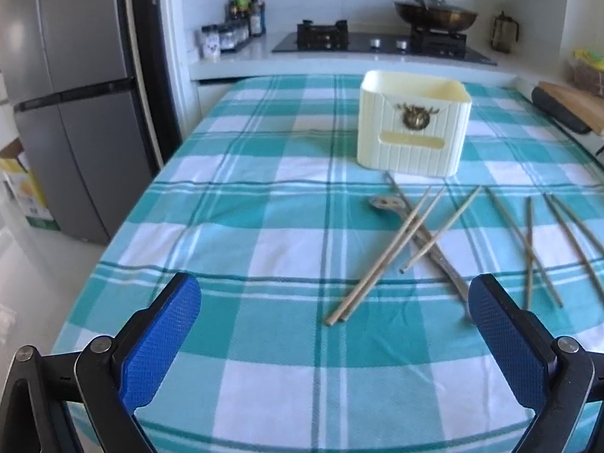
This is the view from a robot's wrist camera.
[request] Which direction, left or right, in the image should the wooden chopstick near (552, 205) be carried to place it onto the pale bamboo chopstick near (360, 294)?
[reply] left
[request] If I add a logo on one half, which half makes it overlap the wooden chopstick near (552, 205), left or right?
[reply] right
